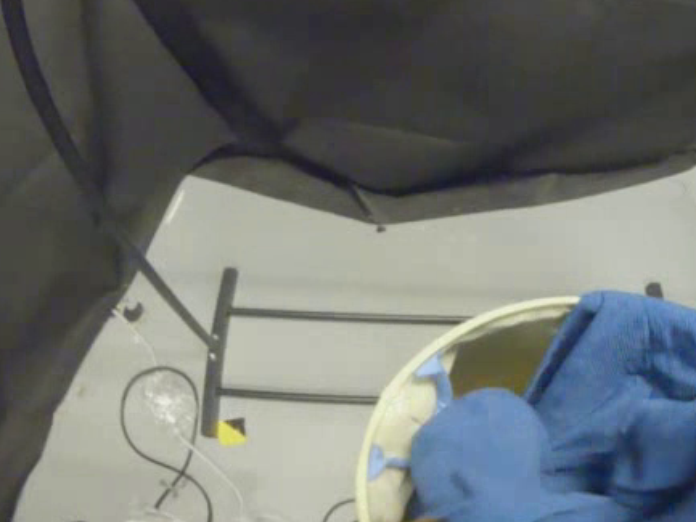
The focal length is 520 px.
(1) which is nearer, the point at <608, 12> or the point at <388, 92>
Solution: point at <608, 12>
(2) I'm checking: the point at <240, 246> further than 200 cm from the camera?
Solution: no
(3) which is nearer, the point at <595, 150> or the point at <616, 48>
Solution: point at <616, 48>
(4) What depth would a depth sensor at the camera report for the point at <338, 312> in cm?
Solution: 90.2
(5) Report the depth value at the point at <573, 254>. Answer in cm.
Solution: 95.3
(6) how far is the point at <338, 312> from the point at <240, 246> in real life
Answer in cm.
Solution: 25.5
